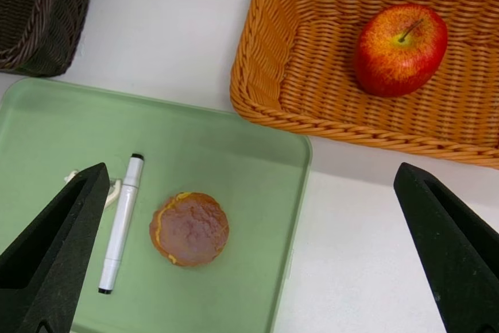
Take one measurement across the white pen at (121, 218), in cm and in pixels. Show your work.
Physical span ≈ 15.3 cm
Edges: (104, 293), (137, 154)
Apparent span = √((137 − 104)² + (293 − 154)²) = 143 px
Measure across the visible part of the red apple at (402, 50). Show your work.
Physical span ≈ 7.3 cm
Edges: (357, 42), (442, 58)
Apparent span = √((442 − 357)² + (58 − 42)²) = 86 px
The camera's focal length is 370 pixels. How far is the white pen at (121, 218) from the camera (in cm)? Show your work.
Distance from the camera = focal length × physical span ÷ apparent span = 370 × 15.3 ÷ 143 = 39.6 cm
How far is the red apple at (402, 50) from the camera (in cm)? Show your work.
Distance from the camera = focal length × physical span ÷ apparent span = 370 × 7.3 ÷ 86 = 31.4 cm
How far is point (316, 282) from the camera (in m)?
0.37
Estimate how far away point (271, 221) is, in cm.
39.0
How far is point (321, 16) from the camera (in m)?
0.42
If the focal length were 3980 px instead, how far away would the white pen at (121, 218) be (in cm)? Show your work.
Distance from the camera = focal length × physical span ÷ apparent span = 3980 × 15.3 ÷ 143 = 425.8 cm
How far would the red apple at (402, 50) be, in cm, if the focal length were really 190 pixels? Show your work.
Distance from the camera = focal length × physical span ÷ apparent span = 190 × 7.3 ÷ 86 = 16.1 cm
